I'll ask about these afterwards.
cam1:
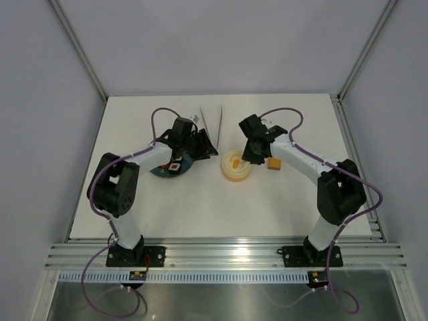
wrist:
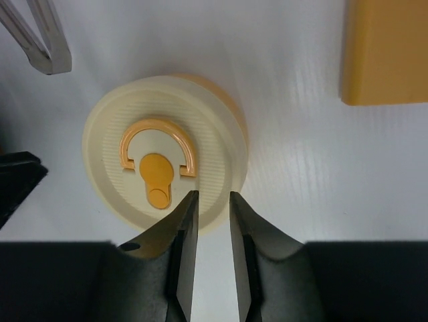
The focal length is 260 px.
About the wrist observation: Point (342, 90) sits 19 centimetres from the camera.
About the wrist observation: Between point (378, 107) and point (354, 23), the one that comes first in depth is point (354, 23).
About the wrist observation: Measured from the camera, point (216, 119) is 15 centimetres away.
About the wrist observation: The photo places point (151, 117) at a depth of 16 centimetres.
